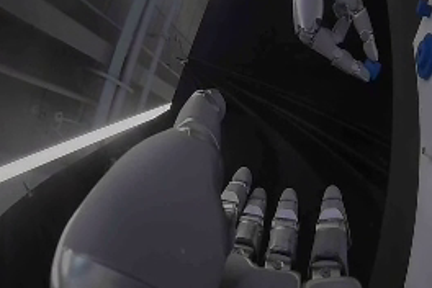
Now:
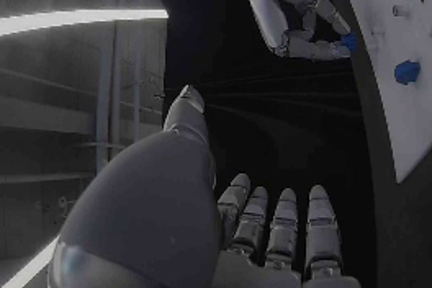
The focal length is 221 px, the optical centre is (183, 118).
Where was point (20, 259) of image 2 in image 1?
[3, 153]
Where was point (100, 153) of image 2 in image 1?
[109, 87]
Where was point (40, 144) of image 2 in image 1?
[52, 52]
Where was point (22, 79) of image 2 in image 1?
out of view
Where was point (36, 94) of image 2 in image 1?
[63, 2]
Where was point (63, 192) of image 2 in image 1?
[62, 107]
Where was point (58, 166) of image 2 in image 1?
[64, 80]
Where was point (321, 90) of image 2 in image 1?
[340, 138]
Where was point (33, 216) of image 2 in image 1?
[27, 118]
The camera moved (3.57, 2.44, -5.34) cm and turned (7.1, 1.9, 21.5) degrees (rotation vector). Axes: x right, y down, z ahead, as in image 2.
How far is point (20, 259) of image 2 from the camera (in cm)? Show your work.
Same point in image 1: (3, 153)
Lens distortion: too large to triangulate
Estimated depth: about 191.8 cm
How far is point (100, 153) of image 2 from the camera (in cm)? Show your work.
Same point in image 1: (109, 87)
Lens distortion: too large to triangulate
Estimated depth: about 241.6 cm
